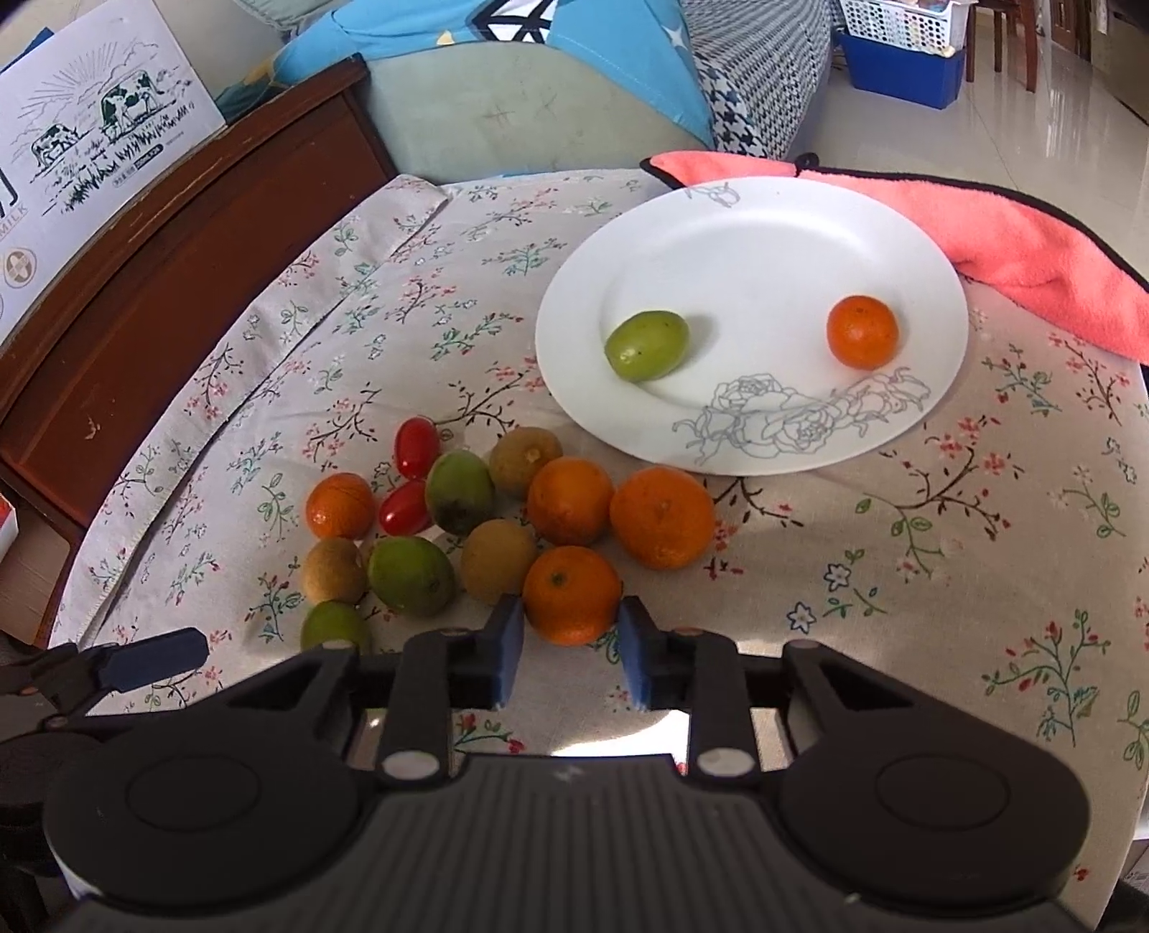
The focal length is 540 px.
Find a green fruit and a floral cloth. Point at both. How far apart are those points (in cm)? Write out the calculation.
Green fruit: at (647, 345), depth ≈ 20.5 cm
Floral cloth: at (934, 546), depth ≈ 14.8 cm
Offset in the image plane ≈ 11.9 cm
Depth offset = 20.5 - 14.8 = 5.7 cm
Distance = √(offset in the image plane² + depth offset²) = √(11.9² + 5.7²) = 13.2 cm
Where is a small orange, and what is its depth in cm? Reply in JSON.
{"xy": [862, 332], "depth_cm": 17.2}
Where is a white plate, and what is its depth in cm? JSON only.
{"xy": [755, 237], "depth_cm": 25.0}
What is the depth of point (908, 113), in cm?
98.9
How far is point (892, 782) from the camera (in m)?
0.047
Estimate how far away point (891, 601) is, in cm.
14.6
